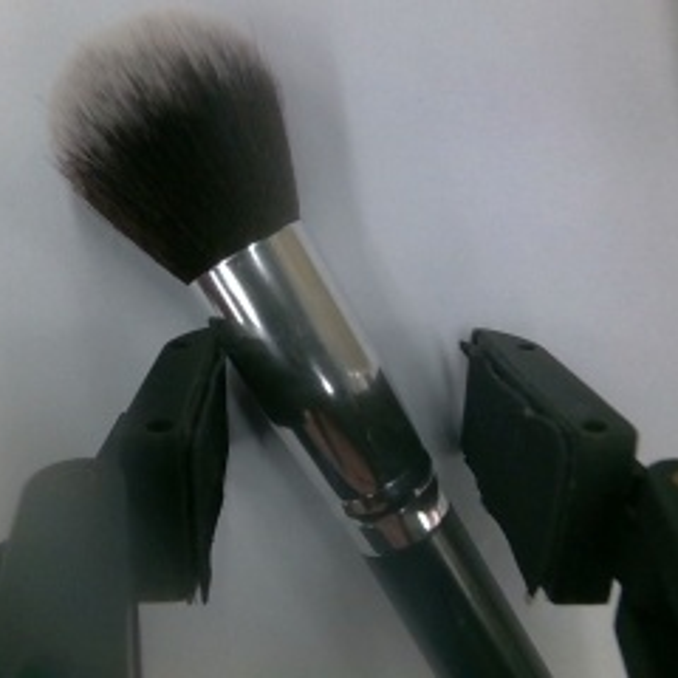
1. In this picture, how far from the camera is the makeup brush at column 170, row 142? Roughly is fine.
9 centimetres.
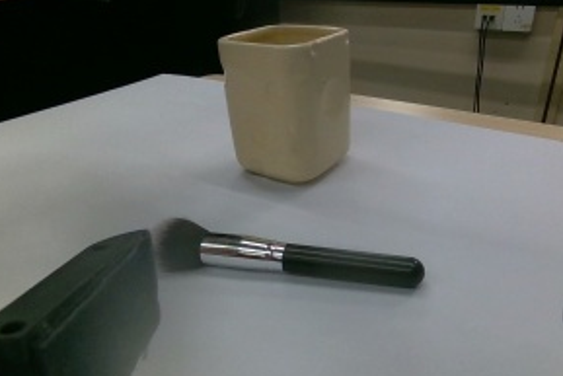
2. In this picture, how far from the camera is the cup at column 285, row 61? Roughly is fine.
29 centimetres.
